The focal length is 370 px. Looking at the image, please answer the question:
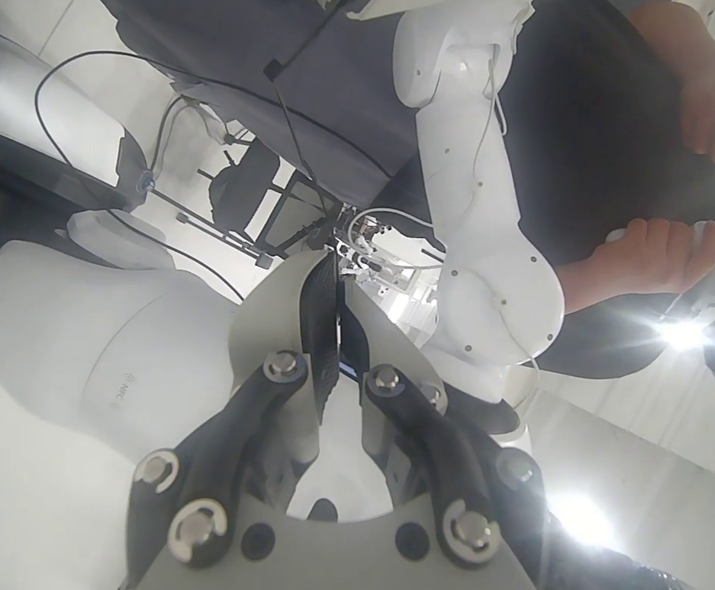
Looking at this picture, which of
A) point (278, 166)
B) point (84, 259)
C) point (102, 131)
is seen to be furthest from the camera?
point (278, 166)

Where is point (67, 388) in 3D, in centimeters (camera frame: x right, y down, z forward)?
(-28.8, 9.3, 34.2)

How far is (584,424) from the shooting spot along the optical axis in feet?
15.752

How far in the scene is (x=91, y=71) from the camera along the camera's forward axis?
96.1cm

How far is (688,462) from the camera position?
453.5cm

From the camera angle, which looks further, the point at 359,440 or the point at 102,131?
the point at 102,131

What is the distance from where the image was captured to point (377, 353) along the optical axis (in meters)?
0.094

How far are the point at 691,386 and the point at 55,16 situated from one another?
248.31 inches

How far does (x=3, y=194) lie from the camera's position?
62.0 centimetres

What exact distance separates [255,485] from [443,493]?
37 millimetres

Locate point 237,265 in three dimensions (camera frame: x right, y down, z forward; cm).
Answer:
(-73.8, -18.4, 222.0)

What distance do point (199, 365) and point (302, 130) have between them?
364 millimetres

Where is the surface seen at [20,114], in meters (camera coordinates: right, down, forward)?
(-0.559, -0.298, 0.545)

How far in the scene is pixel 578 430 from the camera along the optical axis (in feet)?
15.550

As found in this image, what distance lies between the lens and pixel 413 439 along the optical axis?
0.075m

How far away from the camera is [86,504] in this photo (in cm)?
203.7

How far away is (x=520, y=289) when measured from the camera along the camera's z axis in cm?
33.0

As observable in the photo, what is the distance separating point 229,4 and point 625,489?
5.772 metres

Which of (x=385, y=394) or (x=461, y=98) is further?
(x=461, y=98)

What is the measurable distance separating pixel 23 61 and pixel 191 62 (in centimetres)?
28.5

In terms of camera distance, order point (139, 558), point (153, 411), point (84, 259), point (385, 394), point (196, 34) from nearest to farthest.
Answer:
point (139, 558), point (385, 394), point (153, 411), point (84, 259), point (196, 34)

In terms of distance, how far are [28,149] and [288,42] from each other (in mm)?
527

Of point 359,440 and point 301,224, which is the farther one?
point 301,224
